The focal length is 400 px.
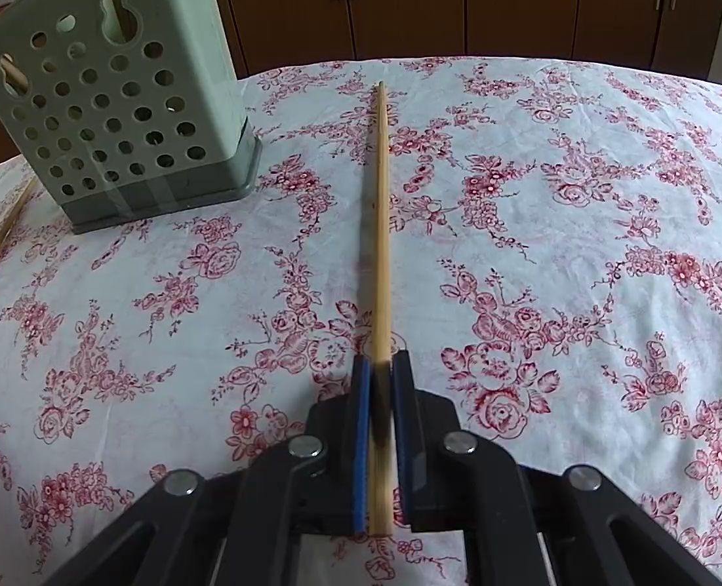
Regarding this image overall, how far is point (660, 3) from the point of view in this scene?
0.880 m

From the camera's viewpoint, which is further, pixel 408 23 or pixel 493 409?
pixel 408 23

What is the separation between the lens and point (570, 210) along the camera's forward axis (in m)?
0.169

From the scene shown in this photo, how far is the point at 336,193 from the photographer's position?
19.3cm

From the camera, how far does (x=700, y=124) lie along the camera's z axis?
213 mm

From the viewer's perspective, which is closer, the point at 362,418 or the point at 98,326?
the point at 362,418

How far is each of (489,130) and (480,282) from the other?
0.116m

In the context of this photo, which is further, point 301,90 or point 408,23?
point 408,23

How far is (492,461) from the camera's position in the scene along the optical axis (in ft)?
0.241

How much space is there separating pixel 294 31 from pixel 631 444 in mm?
1388

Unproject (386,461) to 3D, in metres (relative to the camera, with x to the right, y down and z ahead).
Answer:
(0.007, 0.051, 0.115)

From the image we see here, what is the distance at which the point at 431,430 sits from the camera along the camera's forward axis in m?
0.090

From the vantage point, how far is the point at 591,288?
0.142 m

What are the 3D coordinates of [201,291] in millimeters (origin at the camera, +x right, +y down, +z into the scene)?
(-69, 0, 165)

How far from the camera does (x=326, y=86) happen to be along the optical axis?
26.9cm

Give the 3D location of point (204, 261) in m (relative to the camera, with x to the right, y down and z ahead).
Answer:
(-0.072, -0.014, 0.176)

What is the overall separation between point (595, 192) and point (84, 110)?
259 mm

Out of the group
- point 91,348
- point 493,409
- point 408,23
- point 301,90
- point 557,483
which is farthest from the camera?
point 408,23

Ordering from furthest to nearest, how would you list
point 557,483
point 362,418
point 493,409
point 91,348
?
point 91,348 > point 493,409 > point 362,418 > point 557,483

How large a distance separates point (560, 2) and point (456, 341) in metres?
1.451

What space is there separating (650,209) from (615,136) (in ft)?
0.232

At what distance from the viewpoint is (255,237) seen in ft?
0.594

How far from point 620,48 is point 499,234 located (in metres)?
1.570
